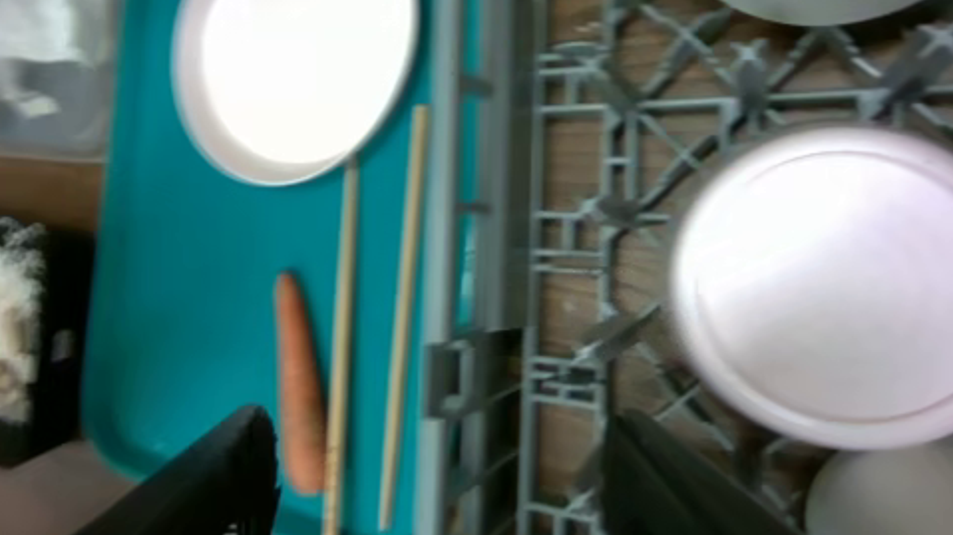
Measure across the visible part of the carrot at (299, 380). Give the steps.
Real size ≈ 12.5 cm
Endpoints: (293, 276), (307, 495)
Apparent size = √((307 − 293)² + (495 − 276)²) = 219 px
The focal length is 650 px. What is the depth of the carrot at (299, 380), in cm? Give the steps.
Distance from the camera = focal length × real size ÷ apparent size = 650 × 12.5 ÷ 219 = 37.1 cm
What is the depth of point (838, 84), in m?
0.271
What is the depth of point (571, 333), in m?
0.318
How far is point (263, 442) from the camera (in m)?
0.091
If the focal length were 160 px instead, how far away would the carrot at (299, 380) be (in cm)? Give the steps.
Distance from the camera = focal length × real size ÷ apparent size = 160 × 12.5 ÷ 219 = 9.1 cm
